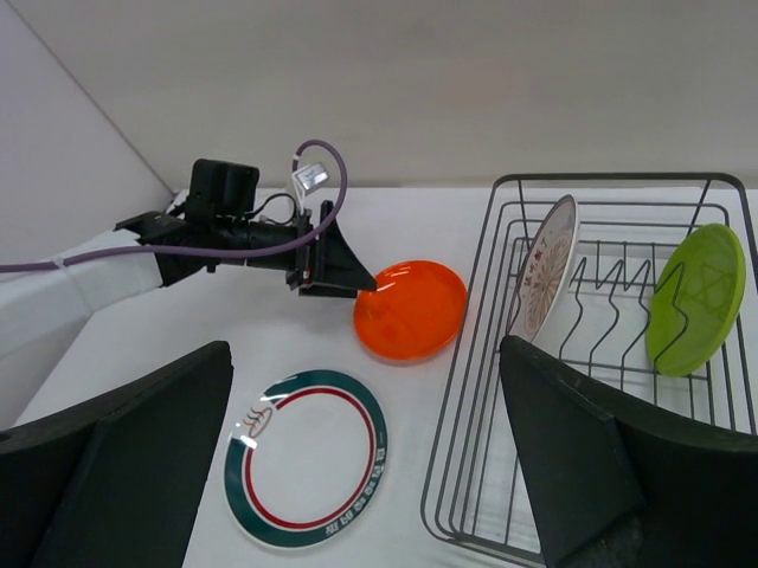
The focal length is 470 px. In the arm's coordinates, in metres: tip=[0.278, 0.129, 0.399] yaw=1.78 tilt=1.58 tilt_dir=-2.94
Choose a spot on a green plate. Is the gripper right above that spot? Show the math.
Green plate: at (693, 318)
Going straight down, the gripper lands at: (491, 565)
Gap right in the picture ≈ 0.218 m
Gap up in the picture ≈ 0.169 m
Picture right, in the arm's axes = (cos(yaw), sin(yaw)) = (cos(1.78), sin(1.78)) = (-0.208, 0.978)
Picture up, in the arm's axes = (-sin(yaw), cos(yaw)) = (-0.978, -0.208)
Move = gap right * picture right + gap up * picture up = 0.218 * (-0.208, 0.978) + 0.169 * (-0.978, -0.208) = (-0.211, 0.178) m
Goal = tip + move = (0.278, 0.129) + (-0.211, 0.178) = (0.067, 0.307) m
Length of the move = sqrt((-0.211)^2 + 0.178^2) = 0.276 m
Lined up (within 0.02 m)? 0.276 >= 0.02, so no
